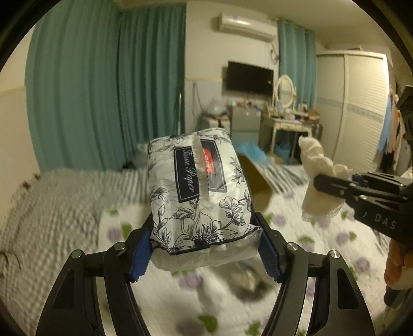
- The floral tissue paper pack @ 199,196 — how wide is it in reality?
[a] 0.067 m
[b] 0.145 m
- [a] 0.067 m
